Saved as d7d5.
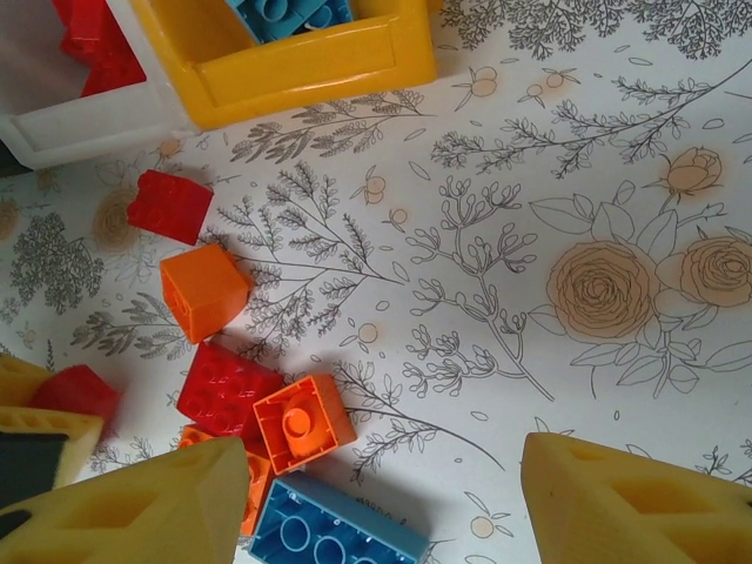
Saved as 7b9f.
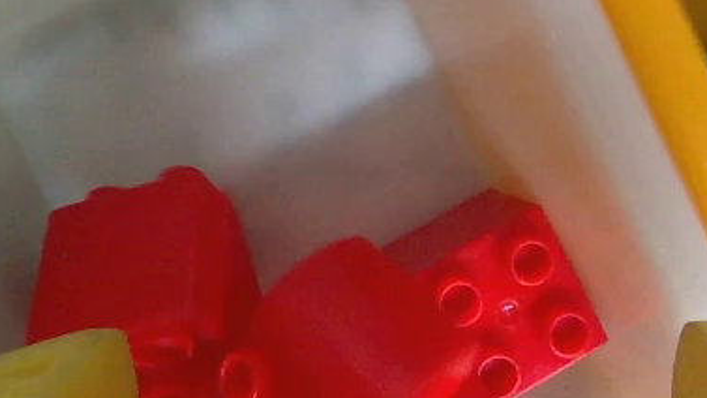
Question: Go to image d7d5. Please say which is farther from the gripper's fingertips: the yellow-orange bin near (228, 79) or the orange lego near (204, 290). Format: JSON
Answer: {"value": "yellow-orange bin"}

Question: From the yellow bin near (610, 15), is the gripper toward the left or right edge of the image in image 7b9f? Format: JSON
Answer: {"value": "left"}

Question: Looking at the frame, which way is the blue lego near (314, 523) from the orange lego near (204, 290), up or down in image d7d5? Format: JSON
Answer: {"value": "down"}

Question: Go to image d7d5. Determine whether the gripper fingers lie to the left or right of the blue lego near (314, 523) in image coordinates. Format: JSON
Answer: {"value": "right"}

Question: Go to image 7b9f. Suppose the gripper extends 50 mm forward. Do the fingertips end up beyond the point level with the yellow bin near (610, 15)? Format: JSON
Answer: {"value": true}

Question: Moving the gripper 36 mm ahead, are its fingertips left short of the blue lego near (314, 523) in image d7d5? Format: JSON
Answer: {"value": true}

